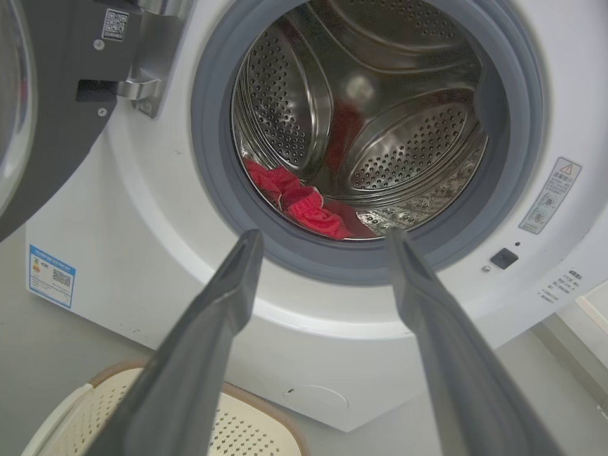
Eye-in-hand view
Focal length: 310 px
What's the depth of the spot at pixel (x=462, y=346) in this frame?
Around 6.3 cm.
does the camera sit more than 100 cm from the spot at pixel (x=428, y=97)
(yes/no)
No.
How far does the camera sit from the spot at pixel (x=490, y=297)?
Around 36.3 cm.
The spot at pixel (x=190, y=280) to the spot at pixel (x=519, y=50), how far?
Around 42.7 cm.
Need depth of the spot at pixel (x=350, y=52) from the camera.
Around 58.8 cm.
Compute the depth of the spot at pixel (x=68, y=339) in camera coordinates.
Around 51.2 cm.
